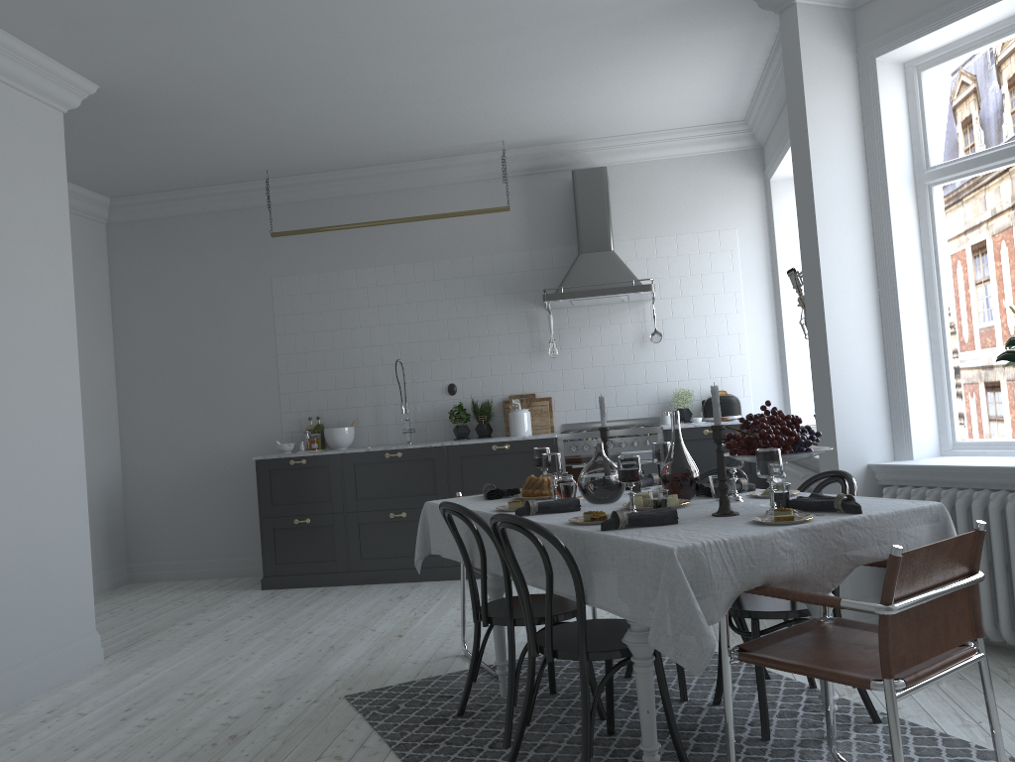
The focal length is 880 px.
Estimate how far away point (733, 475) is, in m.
3.225
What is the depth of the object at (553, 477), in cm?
358.9
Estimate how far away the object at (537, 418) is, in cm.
711.9
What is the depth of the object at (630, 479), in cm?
303.8
